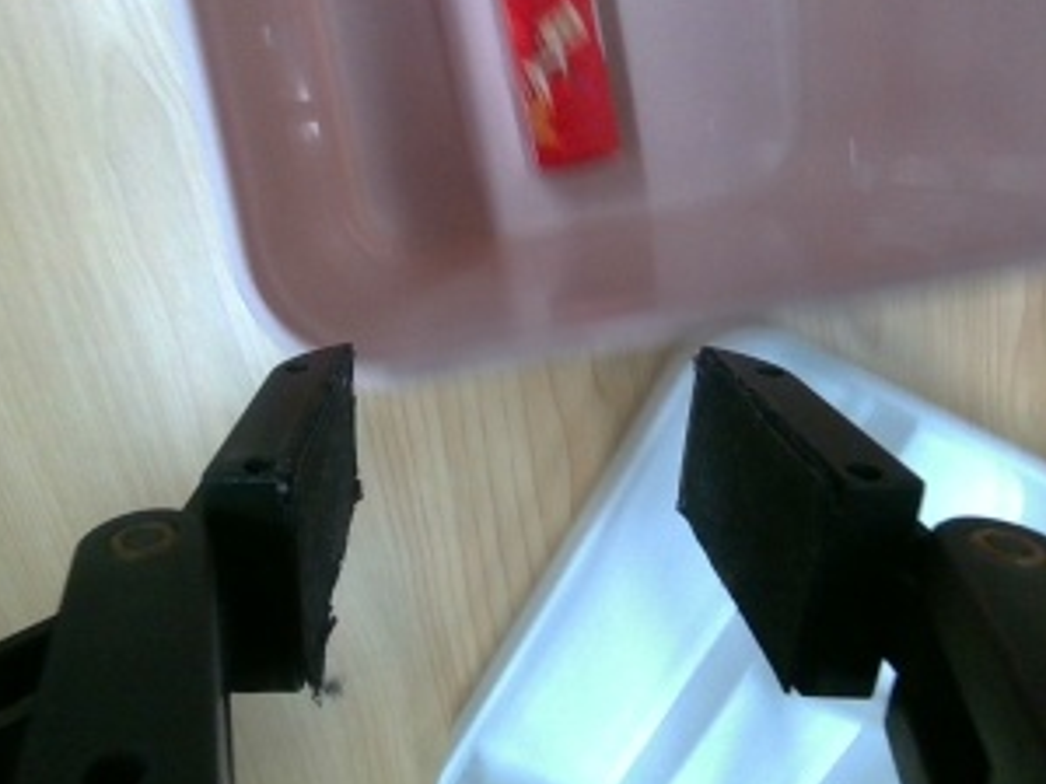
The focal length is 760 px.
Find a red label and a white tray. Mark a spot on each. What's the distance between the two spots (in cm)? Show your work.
Red label: pixel (554, 103), depth ~ 19.9 cm
White tray: pixel (631, 701), depth ~ 30.1 cm
Difference in the image plane ~ 20.6 cm
Depth difference = 30.1 - 19.9 = 10.2 cm
Total distance = sqrt(difference in the image plane**2 + depth difference**2) = sqrt(20.6**2 + 10.2**2) = 23.0 cm
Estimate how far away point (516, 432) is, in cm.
27.0
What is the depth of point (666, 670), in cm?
29.7
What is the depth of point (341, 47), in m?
0.234
